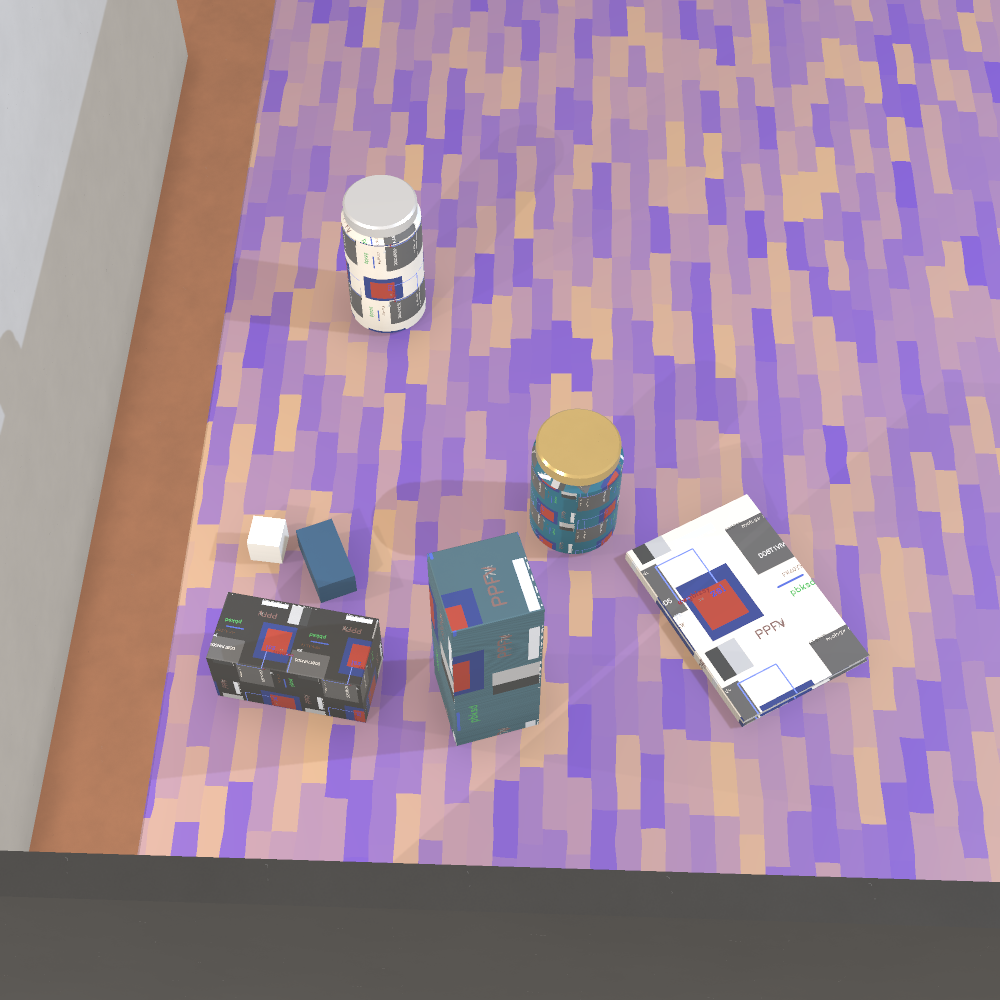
Operator: Guess how far the box seen at (296, 656) is from the lens. Answer in m. Digits only.
Robot: 1.32
Operator: Point (893, 786) — depth, in m? Digits only.
Robot: 1.33
Operator: Is point (479, 719) in excess of 2 meters from the lens? Yes or no?
Robot: no
